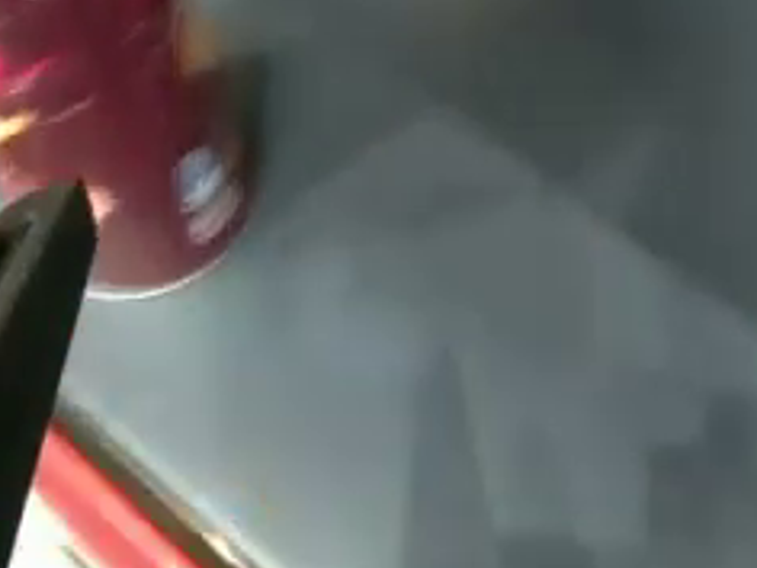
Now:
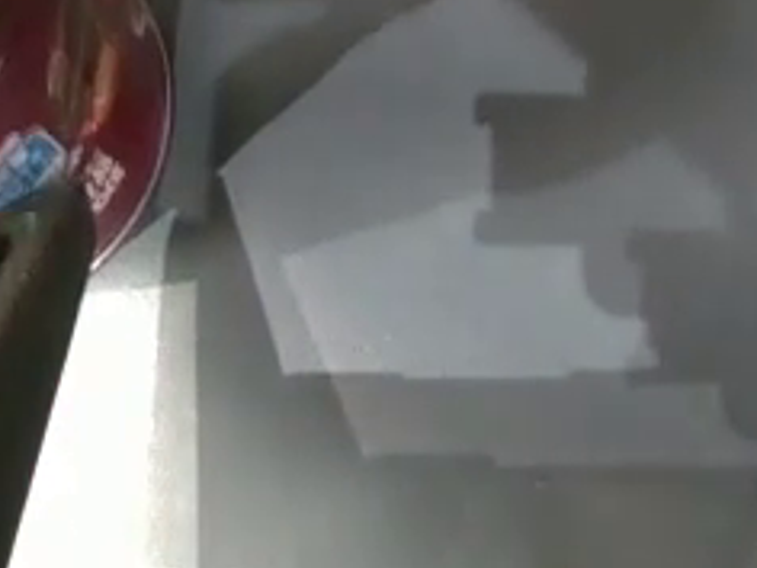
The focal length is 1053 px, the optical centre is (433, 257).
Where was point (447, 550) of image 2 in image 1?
[379, 408]
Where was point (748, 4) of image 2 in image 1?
[549, 105]
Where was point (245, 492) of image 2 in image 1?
[260, 380]
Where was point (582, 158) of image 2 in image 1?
[454, 192]
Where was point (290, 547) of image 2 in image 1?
[286, 409]
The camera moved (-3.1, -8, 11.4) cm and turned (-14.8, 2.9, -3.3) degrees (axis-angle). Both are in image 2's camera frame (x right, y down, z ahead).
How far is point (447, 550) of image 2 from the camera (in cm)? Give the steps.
In image 1: (379, 408)
Lens distortion: small
With the camera's turn undone = (379, 408) rotated by (14.8, -2.9, 3.3) degrees = (325, 130)
Shift in y = 130 - 550 = -420 px
Pixels from centre = 130 - 257 = -127 px
Depth = (focal length * move down - pixels from centre * move ahead) / shift = (1053 * (-8) - (-127) * 11.4) / (-420) = (-8424 - (-1447.8)) / (-420) = -6976.2 / (-420) = 16.6 cm
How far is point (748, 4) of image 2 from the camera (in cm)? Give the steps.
In image 1: (549, 105)
Lens distortion: small
With the camera's turn undone = (549, 105) rotated by (14.8, -2.9, 3.3) degrees = (519, -183)
Shift in x = 519 - 748 = -229 px
Pixels from centre = 519 - 433 = 86 px
Depth = (focal length * move right - pixels from centre * move ahead) / shift = (1053 * (-3.1) - 86 * 11.4) / (-229) = (-3264.3 - 980.4) / (-229) = -4244.7 / (-229) = 18.5 cm
